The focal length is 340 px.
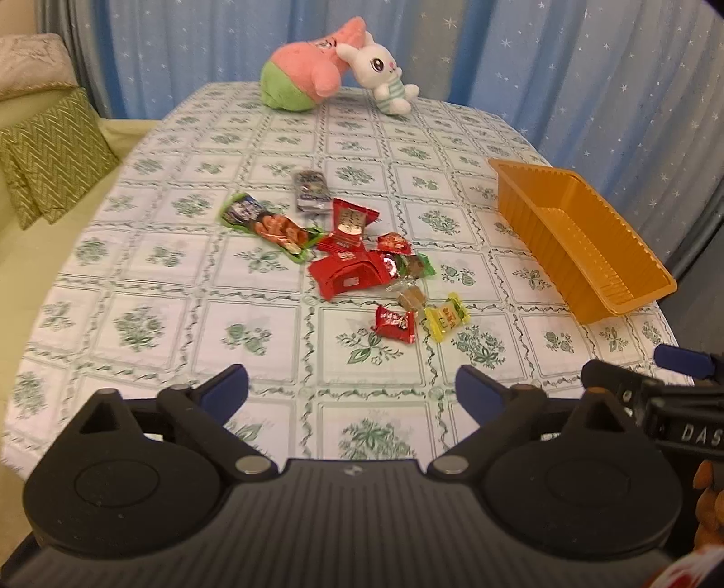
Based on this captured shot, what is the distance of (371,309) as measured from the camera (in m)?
0.30

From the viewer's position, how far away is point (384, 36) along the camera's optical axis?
0.73 meters

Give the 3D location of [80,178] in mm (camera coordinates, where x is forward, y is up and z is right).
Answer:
(808, 359, -903)

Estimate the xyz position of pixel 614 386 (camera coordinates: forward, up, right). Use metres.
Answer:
(0.130, -0.052, 0.135)

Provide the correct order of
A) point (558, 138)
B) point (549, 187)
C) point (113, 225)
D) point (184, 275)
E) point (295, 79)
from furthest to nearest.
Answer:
point (558, 138)
point (295, 79)
point (549, 187)
point (113, 225)
point (184, 275)

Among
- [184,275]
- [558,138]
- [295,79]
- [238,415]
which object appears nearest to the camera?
[238,415]

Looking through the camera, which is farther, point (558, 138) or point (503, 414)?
point (558, 138)

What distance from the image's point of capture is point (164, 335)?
24.6 centimetres

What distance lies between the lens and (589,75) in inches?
24.92

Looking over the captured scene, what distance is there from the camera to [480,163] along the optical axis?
522 millimetres

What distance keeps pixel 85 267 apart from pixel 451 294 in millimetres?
369

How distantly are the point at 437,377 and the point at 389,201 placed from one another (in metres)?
0.23

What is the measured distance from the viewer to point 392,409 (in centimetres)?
23.6

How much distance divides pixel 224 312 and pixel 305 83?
43.5 centimetres

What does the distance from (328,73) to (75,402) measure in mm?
569

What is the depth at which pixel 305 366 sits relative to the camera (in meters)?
0.25

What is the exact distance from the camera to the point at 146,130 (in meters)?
0.91

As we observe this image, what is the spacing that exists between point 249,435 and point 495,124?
2.701 ft

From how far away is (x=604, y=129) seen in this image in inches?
27.88

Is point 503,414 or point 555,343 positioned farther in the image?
point 555,343

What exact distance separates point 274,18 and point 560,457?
106.3 centimetres

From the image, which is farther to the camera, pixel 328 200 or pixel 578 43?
pixel 578 43

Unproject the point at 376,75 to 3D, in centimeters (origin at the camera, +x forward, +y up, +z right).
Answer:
(53.6, 38.9, 4.4)
